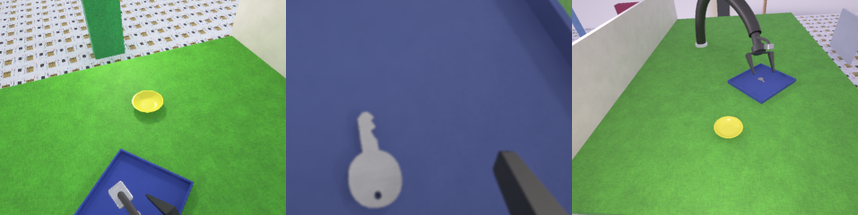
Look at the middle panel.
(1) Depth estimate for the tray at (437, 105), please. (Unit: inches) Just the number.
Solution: 6.9
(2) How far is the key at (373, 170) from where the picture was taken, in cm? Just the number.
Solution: 15.4
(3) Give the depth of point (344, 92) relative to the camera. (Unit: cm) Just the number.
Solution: 16.0
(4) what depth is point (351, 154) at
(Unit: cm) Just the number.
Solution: 15.5
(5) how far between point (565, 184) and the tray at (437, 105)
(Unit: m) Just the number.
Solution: 0.079
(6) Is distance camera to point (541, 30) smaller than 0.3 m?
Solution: Yes
